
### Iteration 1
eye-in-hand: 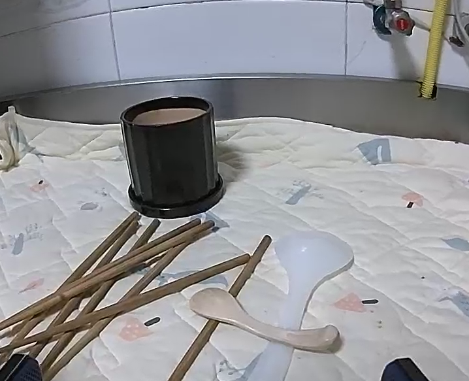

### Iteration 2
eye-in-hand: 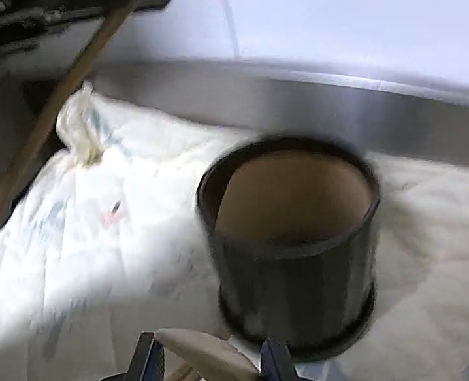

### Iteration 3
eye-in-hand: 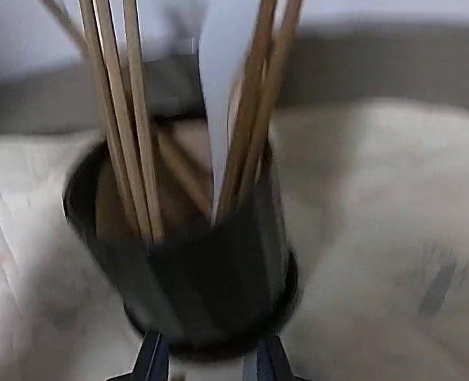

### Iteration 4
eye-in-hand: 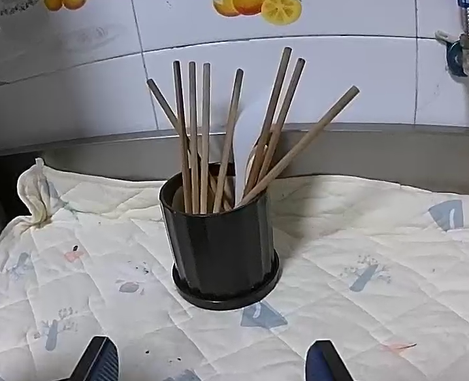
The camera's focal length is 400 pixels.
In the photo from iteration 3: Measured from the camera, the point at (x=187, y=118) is 0.22 metres away.
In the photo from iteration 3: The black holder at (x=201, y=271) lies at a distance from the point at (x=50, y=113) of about 0.24 metres.
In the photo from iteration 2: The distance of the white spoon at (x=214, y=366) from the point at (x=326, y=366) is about 0.16 metres.
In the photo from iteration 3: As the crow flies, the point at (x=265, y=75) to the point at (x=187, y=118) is 0.06 metres.
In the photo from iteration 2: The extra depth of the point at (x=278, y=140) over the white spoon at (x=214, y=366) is 0.15 metres.
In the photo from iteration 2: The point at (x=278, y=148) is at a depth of 0.26 metres.
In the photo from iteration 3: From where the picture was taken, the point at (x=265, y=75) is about 0.17 metres away.
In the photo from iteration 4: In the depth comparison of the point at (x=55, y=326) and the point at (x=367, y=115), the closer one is the point at (x=55, y=326).
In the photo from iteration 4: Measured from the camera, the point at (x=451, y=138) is 0.43 metres away.
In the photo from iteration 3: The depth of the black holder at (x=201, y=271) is 0.17 metres.
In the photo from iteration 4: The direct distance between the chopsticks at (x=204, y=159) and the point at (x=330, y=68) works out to 0.19 metres.
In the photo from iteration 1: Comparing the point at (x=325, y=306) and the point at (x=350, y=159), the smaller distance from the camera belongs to the point at (x=325, y=306).
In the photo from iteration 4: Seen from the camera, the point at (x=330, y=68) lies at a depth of 0.45 metres.
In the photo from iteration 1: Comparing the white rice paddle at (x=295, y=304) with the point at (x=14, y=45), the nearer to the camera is the white rice paddle at (x=295, y=304).
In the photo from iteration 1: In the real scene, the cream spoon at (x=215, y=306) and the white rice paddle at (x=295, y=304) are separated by 0.07 metres, point to point.
